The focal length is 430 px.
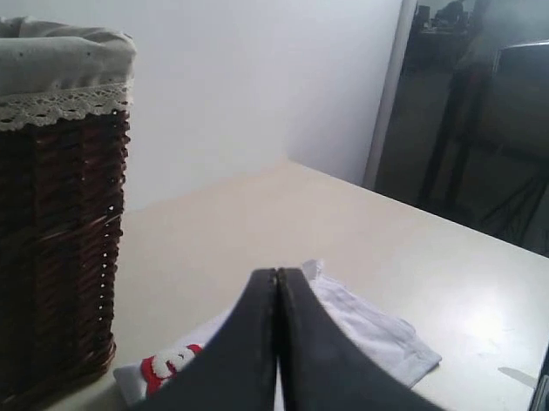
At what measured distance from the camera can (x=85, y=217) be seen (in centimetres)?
40.0

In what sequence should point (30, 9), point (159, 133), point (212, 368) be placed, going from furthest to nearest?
point (159, 133)
point (30, 9)
point (212, 368)

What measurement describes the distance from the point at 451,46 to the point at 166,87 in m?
1.876

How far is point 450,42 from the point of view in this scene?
2.200 metres

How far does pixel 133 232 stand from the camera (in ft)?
2.575

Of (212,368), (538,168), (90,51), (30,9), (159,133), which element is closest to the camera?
(212,368)

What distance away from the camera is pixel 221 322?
59.3 cm

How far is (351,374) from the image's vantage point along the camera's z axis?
0.228 feet

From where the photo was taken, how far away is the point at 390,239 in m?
0.855

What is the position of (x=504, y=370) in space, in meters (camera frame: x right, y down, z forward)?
(0.297, 0.213, 0.572)

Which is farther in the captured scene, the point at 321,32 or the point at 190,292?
the point at 321,32

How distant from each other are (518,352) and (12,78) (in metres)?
0.668

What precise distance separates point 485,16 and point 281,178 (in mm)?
1640

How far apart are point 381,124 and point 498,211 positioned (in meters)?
1.092

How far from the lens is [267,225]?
2.810 ft

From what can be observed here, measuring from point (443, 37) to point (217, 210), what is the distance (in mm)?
1874

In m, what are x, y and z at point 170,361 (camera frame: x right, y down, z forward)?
(-0.113, 0.169, 0.478)

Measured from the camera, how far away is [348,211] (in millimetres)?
949

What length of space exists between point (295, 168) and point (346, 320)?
23.87 inches

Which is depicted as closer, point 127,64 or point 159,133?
point 127,64

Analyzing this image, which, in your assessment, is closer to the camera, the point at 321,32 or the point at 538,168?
the point at 321,32

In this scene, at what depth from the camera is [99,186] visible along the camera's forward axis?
398 millimetres

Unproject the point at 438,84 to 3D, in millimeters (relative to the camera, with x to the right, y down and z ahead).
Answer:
(886, -652, 2305)
